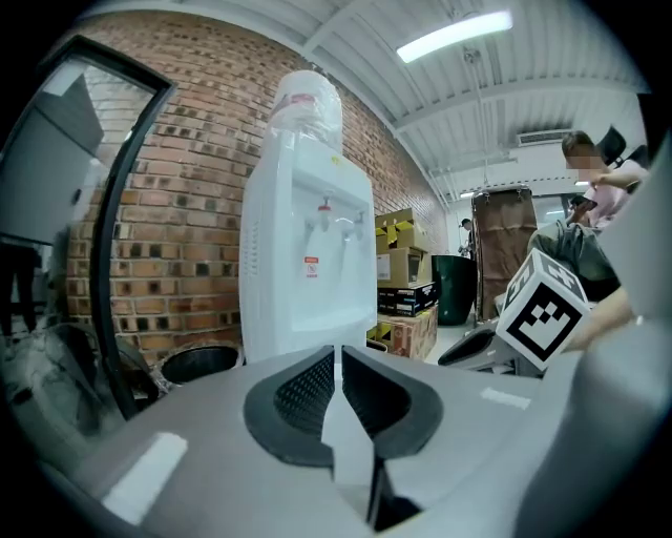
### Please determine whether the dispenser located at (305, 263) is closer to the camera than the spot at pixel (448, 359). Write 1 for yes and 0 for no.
0

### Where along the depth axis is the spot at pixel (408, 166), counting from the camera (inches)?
Around 83.6 in

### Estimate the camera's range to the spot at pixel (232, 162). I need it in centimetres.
Around 51.6 cm

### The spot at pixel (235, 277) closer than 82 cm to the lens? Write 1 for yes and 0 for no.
1

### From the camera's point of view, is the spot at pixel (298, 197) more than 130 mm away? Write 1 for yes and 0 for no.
1

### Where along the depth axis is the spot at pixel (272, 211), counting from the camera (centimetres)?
Around 24.4 cm

